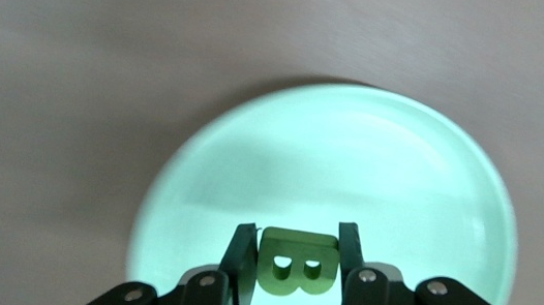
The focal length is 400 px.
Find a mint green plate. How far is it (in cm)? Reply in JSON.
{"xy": [310, 158], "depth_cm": 21.3}
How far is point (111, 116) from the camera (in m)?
0.201
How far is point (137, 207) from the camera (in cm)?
21.0
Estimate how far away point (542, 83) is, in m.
0.229
